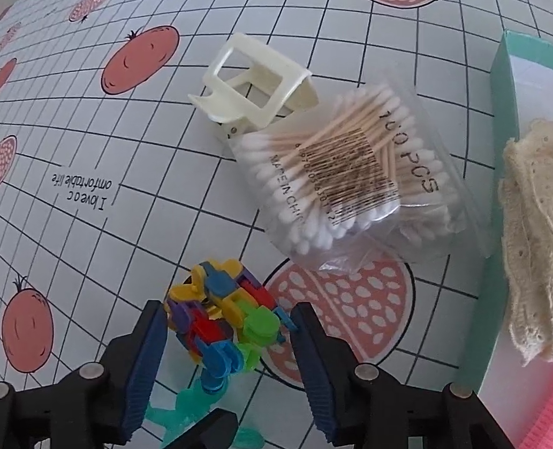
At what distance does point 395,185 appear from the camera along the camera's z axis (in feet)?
0.35

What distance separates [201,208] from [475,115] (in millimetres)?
145

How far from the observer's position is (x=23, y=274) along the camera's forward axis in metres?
0.18

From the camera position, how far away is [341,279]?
0.13m

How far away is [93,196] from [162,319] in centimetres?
11.5

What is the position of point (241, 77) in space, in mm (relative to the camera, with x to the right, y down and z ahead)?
(-17, -82, 170)

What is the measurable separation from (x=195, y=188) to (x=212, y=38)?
10.8cm

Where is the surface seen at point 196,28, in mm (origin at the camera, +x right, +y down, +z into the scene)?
(-51, -139, 197)

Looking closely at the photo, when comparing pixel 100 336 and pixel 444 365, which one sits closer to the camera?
pixel 444 365

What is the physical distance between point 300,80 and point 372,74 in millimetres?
51

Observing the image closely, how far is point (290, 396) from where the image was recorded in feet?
0.41

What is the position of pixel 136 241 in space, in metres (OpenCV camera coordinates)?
(-0.073, 0.009, 0.162)

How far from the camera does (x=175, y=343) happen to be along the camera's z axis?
143 mm

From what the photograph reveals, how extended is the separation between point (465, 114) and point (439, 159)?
0.05 metres

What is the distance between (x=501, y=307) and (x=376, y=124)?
79 mm

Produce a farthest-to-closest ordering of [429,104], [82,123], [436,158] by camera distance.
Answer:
[82,123]
[429,104]
[436,158]

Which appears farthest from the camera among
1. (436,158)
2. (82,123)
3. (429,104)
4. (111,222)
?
(82,123)

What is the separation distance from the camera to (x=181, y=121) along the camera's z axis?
0.18 metres

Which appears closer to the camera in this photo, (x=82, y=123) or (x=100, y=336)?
(x=100, y=336)

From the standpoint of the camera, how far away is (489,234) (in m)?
0.12

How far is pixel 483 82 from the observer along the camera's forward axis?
0.14 metres

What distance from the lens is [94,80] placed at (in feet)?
0.70

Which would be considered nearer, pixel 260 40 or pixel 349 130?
pixel 349 130
